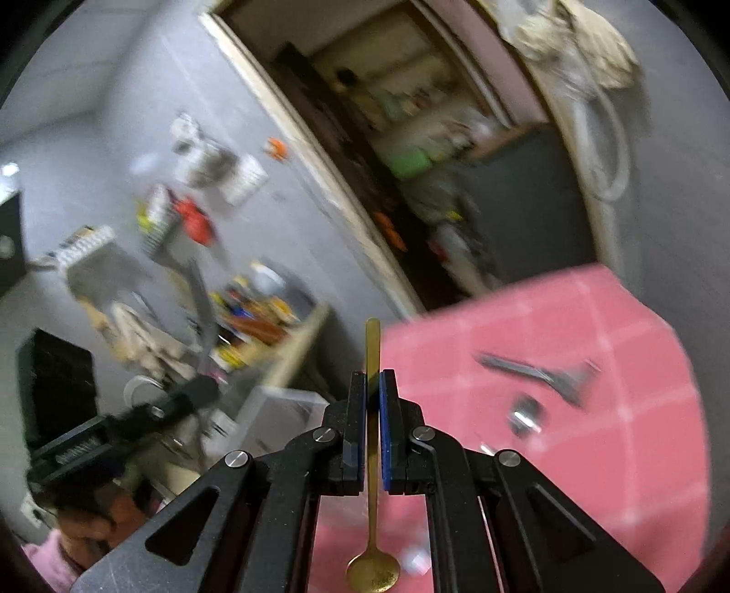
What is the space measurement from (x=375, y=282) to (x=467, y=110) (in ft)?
5.193

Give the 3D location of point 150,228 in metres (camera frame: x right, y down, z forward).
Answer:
(-0.818, -0.302, 0.800)

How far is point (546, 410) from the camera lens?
245mm

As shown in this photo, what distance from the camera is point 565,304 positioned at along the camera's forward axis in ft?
1.053

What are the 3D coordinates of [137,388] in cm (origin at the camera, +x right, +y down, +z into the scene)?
(-78.4, 27.5, 69.1)

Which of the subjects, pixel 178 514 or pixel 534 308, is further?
pixel 534 308

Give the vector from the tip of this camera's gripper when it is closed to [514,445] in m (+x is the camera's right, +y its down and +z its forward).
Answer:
(0.156, 0.109, 0.112)

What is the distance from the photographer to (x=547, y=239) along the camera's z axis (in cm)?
98.6

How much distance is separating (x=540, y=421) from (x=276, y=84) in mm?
1023

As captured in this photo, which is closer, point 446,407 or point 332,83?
point 446,407

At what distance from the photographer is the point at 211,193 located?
2.636 feet

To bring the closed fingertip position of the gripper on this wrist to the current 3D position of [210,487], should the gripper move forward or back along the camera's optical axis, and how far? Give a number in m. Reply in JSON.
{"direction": "back", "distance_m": 0.079}

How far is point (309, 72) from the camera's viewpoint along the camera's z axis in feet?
3.927

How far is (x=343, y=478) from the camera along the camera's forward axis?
0.206 ft

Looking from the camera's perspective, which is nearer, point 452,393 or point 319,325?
point 452,393

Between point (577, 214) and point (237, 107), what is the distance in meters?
1.335

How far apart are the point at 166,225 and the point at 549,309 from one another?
1.117 m

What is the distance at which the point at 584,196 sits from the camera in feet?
2.032

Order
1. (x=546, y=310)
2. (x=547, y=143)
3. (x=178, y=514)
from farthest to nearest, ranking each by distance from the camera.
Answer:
(x=547, y=143), (x=546, y=310), (x=178, y=514)

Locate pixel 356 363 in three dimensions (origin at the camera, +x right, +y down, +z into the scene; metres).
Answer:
(-0.039, 0.217, 1.078)

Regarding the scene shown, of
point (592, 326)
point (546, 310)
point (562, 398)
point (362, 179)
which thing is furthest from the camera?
point (362, 179)

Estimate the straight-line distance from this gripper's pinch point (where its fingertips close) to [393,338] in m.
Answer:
0.409

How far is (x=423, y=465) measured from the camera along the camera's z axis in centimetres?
6.8

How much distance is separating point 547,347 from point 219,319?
3.405 ft

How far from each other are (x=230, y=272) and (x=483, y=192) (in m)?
1.016

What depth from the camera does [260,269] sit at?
33.75 inches

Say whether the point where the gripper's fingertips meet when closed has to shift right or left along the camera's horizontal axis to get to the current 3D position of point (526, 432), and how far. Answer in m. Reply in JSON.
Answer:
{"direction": "right", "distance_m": 0.170}
